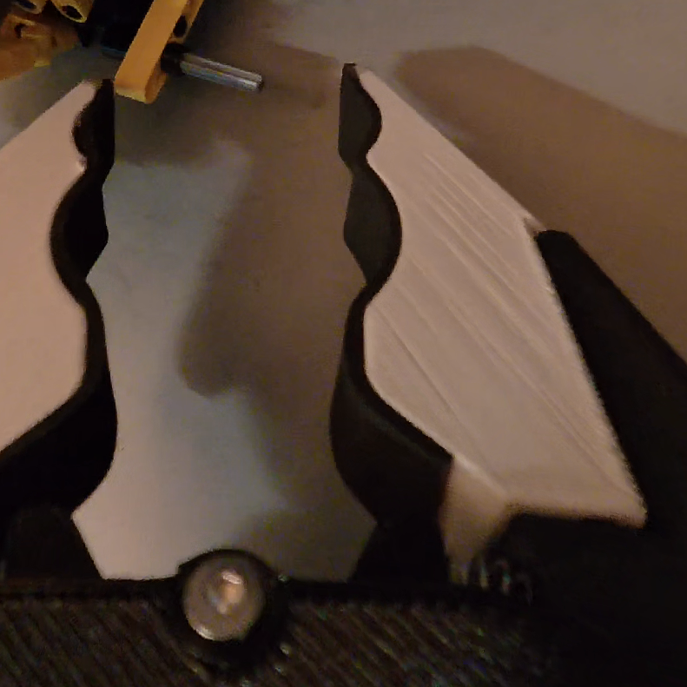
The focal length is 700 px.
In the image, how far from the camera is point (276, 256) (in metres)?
0.160

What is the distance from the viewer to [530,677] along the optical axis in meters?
0.059

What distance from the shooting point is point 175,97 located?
164 mm

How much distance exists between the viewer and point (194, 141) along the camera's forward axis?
16.3cm

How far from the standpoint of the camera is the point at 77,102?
0.107m

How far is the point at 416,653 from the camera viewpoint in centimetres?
5.8

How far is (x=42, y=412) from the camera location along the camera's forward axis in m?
0.070

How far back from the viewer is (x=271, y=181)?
161mm

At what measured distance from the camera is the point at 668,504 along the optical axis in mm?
74
